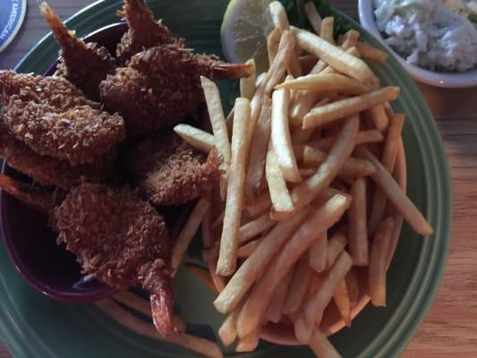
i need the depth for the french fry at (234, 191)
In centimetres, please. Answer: 43.8 cm
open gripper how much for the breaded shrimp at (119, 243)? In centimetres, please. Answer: 4.8 cm
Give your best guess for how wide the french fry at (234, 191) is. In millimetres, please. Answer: 9 mm
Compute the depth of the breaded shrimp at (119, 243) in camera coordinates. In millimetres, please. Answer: 435 mm
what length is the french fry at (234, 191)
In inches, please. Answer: 3.7 in
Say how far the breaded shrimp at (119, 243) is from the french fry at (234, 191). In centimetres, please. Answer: 6.7 cm
